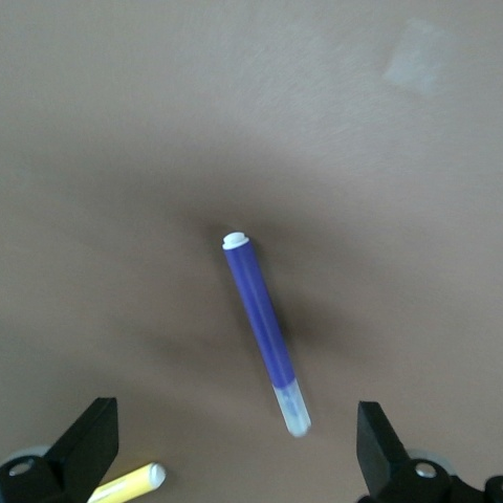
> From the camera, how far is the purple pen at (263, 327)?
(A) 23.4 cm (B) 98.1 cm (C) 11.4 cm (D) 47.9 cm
(A) 23.4 cm
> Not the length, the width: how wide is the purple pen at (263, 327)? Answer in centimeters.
1.5 cm
